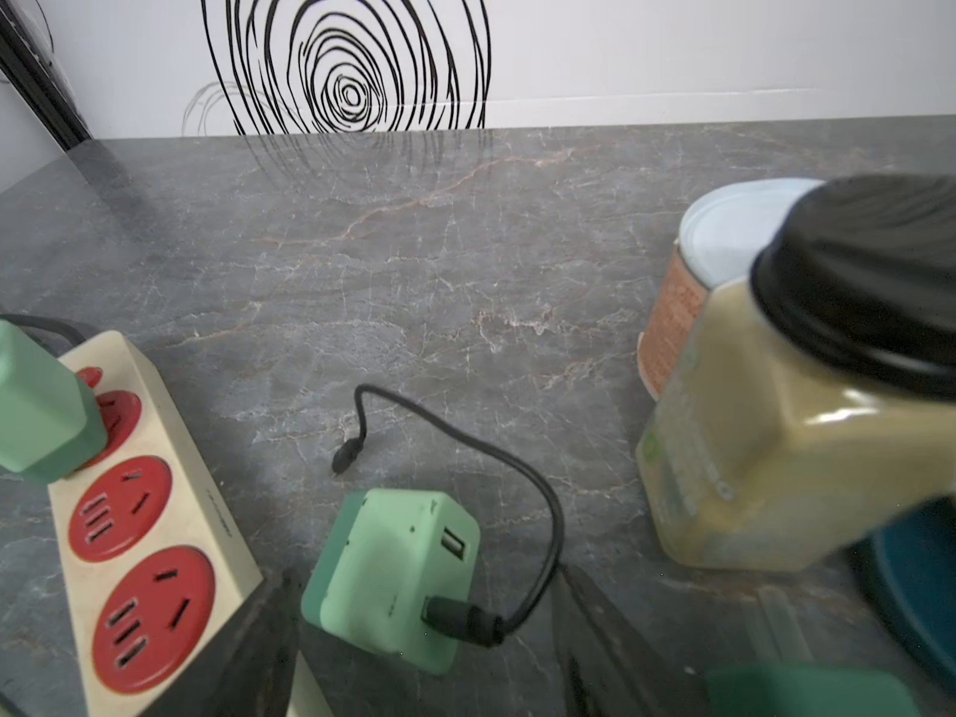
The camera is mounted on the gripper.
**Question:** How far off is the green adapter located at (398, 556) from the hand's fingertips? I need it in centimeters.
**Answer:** I'd put it at 2.0 centimeters.

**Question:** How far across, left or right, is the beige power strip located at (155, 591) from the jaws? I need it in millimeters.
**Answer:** About 85 millimeters left.

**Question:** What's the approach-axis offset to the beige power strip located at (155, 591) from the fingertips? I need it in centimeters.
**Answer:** It's 1.9 centimeters.

